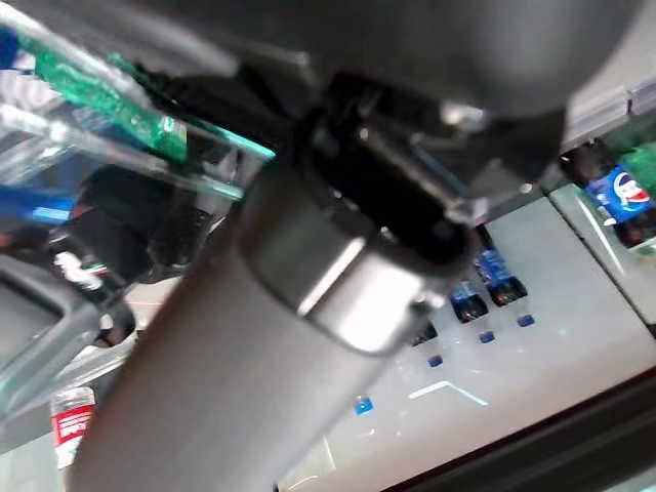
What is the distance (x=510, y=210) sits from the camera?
0.68m

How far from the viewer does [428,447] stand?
609mm

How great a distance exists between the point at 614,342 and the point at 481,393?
0.896 feet

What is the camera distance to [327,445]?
64.7cm

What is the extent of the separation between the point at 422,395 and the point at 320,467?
0.27 meters

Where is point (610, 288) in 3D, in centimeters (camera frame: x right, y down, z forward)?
(56.4, 6.0, 61.2)

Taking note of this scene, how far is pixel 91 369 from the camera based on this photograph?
48.4cm

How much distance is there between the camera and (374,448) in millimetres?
628

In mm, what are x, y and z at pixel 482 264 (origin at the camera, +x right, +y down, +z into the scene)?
(301, 11, 611)

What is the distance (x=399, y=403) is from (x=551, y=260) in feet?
1.45

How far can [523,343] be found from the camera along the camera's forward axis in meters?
0.62

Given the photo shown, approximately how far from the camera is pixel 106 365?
48.1 centimetres

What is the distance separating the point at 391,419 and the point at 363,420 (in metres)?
0.06

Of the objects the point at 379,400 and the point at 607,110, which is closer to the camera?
the point at 607,110

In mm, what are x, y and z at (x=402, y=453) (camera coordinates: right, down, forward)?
(143, 394, 616)

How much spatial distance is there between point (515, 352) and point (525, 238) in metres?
0.24

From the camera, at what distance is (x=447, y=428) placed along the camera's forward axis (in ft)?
2.00

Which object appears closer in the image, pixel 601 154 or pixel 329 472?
pixel 601 154

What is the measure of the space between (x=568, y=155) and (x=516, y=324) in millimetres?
336

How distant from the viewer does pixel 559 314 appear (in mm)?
620
